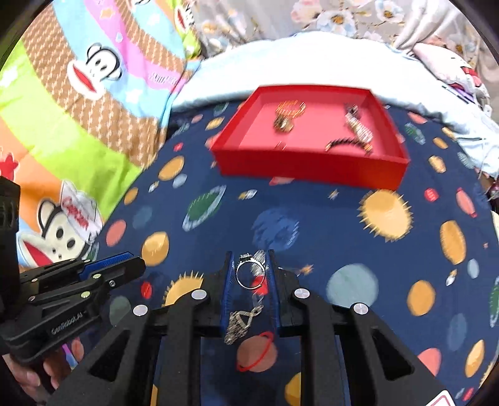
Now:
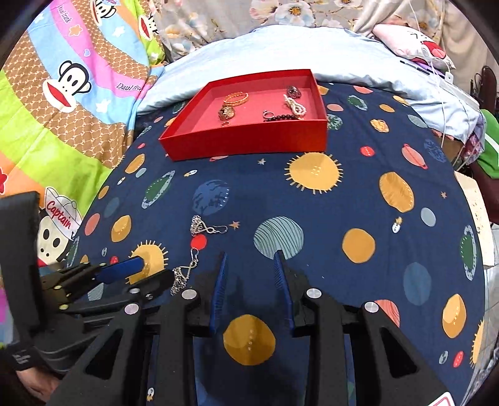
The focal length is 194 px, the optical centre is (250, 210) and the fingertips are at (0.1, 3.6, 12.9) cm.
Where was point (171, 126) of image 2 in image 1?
[221, 133]
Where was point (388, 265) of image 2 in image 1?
[440, 316]
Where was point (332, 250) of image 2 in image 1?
[400, 302]
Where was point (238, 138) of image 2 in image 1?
[305, 163]
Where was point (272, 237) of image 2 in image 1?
[348, 288]
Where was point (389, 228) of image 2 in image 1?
[445, 281]
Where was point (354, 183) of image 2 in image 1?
[421, 230]
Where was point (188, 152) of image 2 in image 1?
[242, 168]
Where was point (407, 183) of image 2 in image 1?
[461, 233]
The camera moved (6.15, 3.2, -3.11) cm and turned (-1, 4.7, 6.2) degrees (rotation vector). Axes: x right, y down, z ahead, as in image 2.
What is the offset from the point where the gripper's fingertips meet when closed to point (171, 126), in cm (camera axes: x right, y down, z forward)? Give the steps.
Same point in image 1: (221, 133)
Lens distortion: too large to triangulate
Estimated depth ≈ 28.3 cm
Right of the camera ≈ -13.3 cm
Down from the camera ≈ -14.0 cm
From the fingertips = (right, down, depth) − fingertips = (-13.3, -14.0, 28.3) − (0.1, 3.6, 12.9) = (-13.4, -17.6, 15.4) cm
Between the fingers? no
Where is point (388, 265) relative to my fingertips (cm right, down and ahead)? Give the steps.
Same point in image 1: (440, 316)
Lens distortion: too large to triangulate
Estimated depth ≈ 14.5 cm
Right of the camera ≈ 13.1 cm
Down from the camera ≈ 5.2 cm
From the fingertips = (right, down, depth) − fingertips = (13.1, 5.2, 14.5) − (0.1, 3.6, 12.9) = (13.0, 1.6, 1.6) cm
Between the fingers? no
